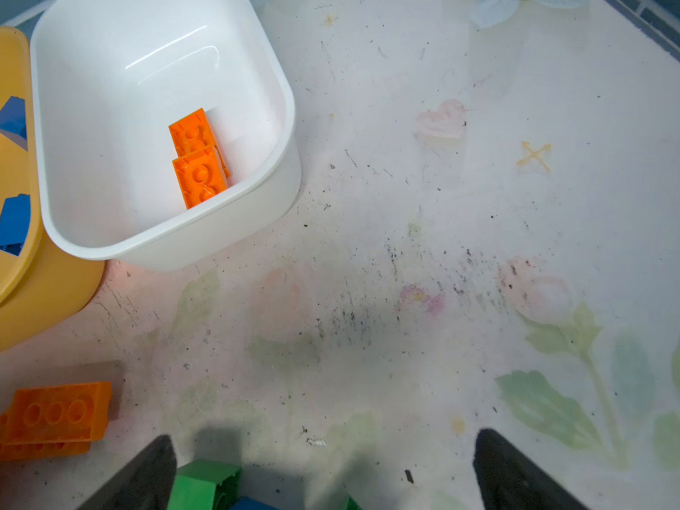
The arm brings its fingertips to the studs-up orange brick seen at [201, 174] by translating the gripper 9 cm to the left, 5 cm up and 17 cm forward.
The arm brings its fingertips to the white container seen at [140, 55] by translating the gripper 17 cm to the left, 13 cm up and 29 cm forward.
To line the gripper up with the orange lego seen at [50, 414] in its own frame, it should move 17 cm to the left and 8 cm down.
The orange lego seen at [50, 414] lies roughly 20 cm from the fingertips.
